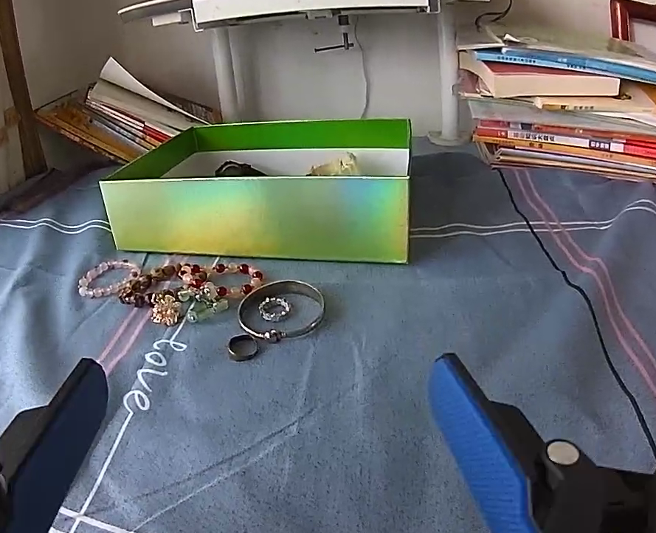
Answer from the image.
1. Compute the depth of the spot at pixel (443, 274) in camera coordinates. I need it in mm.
The depth is 345 mm.
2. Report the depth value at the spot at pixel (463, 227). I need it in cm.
The spot at pixel (463, 227) sits about 41.1 cm away.
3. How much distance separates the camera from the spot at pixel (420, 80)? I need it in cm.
Its depth is about 68.6 cm.
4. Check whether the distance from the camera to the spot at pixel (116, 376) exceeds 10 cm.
Yes.
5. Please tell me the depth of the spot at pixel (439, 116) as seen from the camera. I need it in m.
Looks like 0.710 m.
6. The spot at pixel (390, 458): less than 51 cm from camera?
Yes.
